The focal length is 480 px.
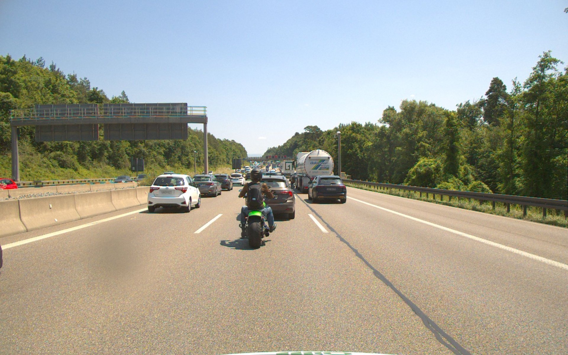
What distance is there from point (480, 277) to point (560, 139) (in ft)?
138

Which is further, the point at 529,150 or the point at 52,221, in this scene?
the point at 529,150

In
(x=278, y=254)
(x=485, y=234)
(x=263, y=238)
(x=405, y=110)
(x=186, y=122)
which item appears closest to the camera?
(x=278, y=254)

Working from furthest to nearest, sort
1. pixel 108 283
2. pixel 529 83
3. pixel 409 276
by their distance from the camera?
pixel 529 83 > pixel 409 276 > pixel 108 283

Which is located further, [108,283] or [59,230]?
[59,230]

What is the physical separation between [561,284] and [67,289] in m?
6.97

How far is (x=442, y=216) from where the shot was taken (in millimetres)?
17827

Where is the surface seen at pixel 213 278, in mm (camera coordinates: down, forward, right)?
(1508, 7292, -1144)

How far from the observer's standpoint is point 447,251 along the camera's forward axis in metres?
9.82

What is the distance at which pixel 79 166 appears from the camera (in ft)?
260

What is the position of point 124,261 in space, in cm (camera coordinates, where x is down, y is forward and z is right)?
(148, 856, -294)

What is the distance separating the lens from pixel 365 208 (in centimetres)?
2239

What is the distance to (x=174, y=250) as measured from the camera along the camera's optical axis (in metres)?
9.89

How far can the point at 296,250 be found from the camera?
32.7 ft

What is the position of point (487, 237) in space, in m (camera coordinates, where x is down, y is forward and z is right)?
(1.52, 12.05, 5.01)

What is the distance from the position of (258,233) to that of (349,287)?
11.2 feet

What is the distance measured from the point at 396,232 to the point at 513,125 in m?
32.6

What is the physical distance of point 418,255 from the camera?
30.9 ft

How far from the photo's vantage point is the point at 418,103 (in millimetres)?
75453

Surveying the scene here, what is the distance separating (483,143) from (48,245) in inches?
2467

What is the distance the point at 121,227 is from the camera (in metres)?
13.9

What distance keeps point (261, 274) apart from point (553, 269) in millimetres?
4941
